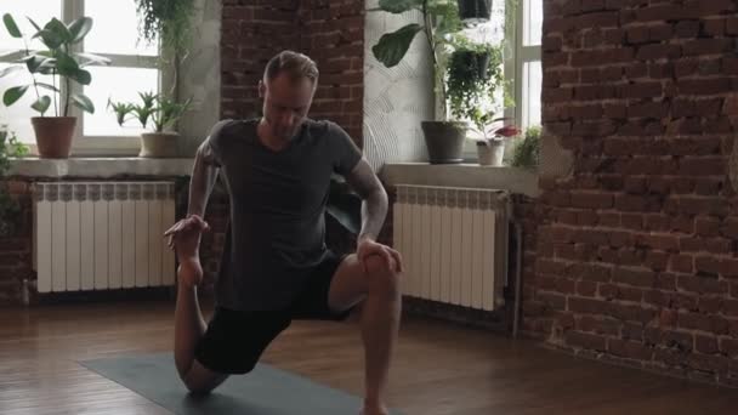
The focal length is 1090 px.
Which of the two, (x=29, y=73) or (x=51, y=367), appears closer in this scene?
(x=51, y=367)

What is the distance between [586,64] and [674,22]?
0.46 meters

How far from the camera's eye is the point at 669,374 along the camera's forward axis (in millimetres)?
4262

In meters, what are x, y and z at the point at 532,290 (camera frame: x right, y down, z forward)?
(0.76, 0.38, 5.06)

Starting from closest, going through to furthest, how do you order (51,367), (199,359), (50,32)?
(199,359)
(51,367)
(50,32)

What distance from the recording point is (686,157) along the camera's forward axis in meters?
4.17

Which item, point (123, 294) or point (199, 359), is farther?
point (123, 294)

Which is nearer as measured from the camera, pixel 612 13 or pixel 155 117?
pixel 612 13

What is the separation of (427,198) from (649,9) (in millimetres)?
1600

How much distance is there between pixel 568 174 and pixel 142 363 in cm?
193

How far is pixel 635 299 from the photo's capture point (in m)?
4.40

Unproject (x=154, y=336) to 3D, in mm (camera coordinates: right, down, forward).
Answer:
(-962, 581, 4910)

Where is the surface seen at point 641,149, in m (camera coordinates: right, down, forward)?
(1.08, -0.23, 4.34)

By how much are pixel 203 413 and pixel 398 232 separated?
7.60ft

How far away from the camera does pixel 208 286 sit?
20.6ft

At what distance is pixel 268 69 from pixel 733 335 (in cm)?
205

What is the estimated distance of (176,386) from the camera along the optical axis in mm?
3826

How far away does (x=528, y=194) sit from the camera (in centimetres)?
505

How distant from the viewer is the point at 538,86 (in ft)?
18.0

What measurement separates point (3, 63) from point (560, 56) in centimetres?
303

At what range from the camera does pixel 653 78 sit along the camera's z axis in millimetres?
4277

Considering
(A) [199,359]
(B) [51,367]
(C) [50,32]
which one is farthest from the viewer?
(C) [50,32]

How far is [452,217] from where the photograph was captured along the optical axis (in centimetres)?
525
